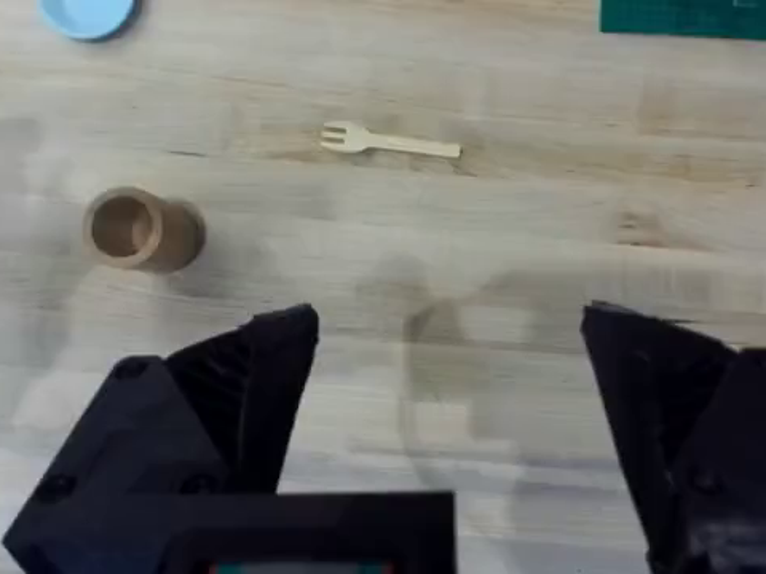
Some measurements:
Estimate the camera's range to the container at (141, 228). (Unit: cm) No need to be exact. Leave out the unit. 44
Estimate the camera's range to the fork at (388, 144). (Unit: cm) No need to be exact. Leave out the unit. 47
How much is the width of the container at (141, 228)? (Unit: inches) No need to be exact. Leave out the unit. 2
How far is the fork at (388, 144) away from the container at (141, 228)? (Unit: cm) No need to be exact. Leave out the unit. 20
